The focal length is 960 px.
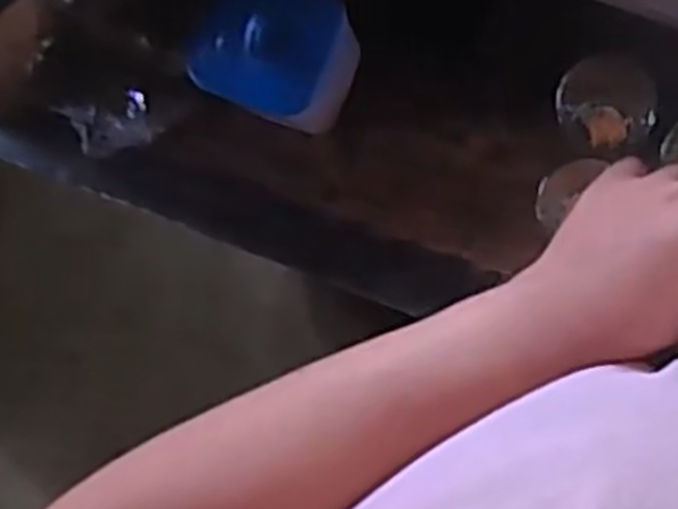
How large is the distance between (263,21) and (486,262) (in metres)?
0.21

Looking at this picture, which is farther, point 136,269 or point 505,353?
point 136,269

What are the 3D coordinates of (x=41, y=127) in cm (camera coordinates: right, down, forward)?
(-20.2, -8.7, 70.3)

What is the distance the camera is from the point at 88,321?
1701mm

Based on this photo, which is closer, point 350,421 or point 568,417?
point 568,417

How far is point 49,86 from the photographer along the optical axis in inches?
27.19

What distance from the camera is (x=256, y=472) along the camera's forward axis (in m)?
0.44

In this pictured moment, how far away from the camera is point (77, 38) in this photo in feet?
2.26

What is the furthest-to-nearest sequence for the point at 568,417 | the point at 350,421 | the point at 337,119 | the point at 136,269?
the point at 136,269 > the point at 337,119 > the point at 350,421 > the point at 568,417

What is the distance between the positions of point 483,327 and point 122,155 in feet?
1.11

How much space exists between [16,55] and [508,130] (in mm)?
334

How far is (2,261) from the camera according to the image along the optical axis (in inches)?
64.34

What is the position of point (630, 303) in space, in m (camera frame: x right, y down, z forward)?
(0.146, 0.025, 0.465)

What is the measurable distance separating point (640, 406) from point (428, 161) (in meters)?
0.30

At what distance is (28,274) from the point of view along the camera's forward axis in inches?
65.12

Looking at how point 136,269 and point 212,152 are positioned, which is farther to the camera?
point 136,269

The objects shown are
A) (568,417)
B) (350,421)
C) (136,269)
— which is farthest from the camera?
(136,269)

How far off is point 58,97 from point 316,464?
0.36 m

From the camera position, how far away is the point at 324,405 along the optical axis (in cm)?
46.3

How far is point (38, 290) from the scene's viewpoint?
166.7 centimetres

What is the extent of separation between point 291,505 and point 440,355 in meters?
0.10

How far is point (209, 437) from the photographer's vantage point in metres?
0.45

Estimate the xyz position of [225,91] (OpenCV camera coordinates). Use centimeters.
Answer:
(-7.0, -10.2, 62.7)
